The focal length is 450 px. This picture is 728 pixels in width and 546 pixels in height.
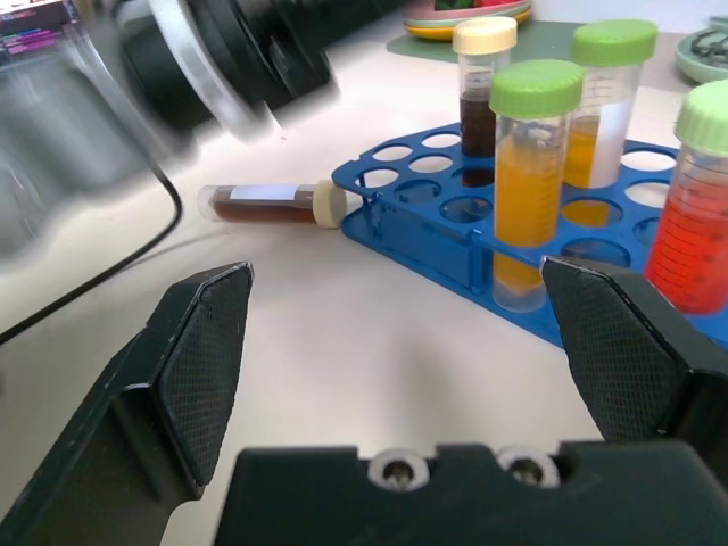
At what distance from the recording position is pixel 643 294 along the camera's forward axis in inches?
2.90

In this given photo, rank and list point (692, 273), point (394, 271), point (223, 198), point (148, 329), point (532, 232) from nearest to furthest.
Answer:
point (148, 329)
point (692, 273)
point (532, 232)
point (394, 271)
point (223, 198)

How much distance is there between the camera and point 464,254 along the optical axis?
22.6 cm

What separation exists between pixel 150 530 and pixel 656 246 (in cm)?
17.5

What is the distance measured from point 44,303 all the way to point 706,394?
0.351 m

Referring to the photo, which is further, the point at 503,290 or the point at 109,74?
the point at 503,290

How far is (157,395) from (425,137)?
288mm

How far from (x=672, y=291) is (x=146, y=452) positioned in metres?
0.175

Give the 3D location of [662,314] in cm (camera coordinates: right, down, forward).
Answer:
(4.7, 0.7, 6.9)

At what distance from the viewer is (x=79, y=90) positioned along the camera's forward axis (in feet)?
0.516

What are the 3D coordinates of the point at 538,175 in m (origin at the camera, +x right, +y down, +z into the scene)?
(0.072, -0.039, 0.182)

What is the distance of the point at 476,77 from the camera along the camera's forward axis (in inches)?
9.76

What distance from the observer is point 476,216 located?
9.22 inches

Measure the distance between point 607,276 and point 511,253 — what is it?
0.124m

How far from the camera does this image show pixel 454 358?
21.3 cm

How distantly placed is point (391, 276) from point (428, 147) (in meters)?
0.096

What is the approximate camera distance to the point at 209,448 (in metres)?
0.073

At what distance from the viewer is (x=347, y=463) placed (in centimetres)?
5.2

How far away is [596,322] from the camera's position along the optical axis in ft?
0.263

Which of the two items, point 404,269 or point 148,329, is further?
point 404,269

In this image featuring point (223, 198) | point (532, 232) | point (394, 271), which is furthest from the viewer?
point (223, 198)

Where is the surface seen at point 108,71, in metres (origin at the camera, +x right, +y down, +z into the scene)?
(-0.088, -0.070, 0.156)

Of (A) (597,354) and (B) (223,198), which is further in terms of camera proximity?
(B) (223,198)
